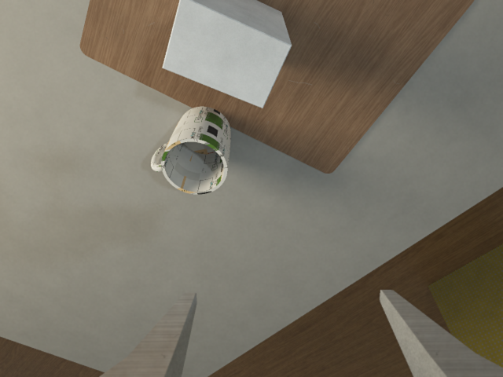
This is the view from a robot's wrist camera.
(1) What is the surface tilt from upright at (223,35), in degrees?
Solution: 90 deg
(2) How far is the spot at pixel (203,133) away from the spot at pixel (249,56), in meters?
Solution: 0.150 metres
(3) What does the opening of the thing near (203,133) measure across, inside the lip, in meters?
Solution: 0.076 metres
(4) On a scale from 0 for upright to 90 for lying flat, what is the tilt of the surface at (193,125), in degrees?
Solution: 1 deg
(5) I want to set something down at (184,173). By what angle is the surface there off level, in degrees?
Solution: 90 deg
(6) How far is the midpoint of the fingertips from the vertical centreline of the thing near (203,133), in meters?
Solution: 0.156 metres
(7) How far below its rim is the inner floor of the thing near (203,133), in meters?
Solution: 0.096 metres
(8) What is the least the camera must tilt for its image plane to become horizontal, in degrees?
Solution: 36 deg
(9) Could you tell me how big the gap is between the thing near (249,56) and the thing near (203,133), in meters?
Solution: 0.089 metres
